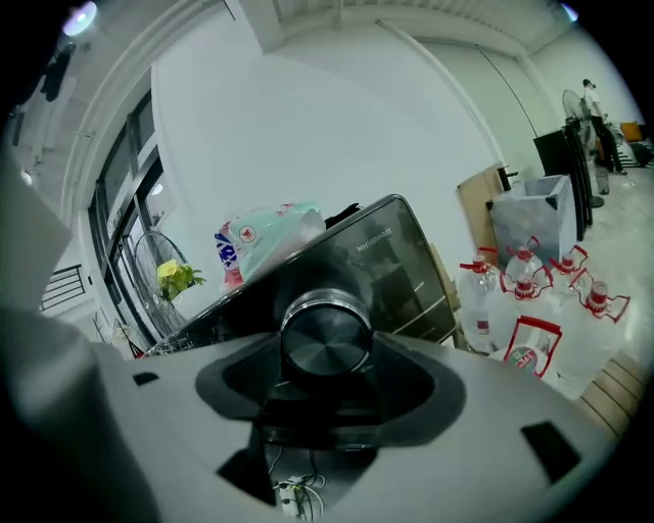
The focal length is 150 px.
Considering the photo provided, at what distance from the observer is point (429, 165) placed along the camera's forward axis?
75.4cm

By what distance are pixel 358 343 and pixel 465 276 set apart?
1.122 m

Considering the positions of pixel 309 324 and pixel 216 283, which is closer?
pixel 309 324

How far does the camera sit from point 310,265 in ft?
0.359

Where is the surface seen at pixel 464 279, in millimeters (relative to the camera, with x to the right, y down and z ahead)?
(889, 130, 792)

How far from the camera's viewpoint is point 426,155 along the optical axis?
0.742m

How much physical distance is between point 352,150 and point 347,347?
0.966 metres

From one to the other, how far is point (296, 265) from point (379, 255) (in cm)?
6.1

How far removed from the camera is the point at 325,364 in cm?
9.1

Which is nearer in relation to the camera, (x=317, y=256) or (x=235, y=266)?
(x=317, y=256)

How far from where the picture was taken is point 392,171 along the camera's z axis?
0.777m

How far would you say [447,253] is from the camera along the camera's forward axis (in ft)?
2.787

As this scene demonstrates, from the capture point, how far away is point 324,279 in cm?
11.0

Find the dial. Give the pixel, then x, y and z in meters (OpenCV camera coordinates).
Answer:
(324, 342), at (-0.001, 0.053, 0.090)

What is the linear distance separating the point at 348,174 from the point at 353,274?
0.850m

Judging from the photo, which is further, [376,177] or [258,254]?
[376,177]

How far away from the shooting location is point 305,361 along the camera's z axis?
3.59 inches

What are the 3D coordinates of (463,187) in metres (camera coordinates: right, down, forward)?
(0.887, -0.464, 0.747)
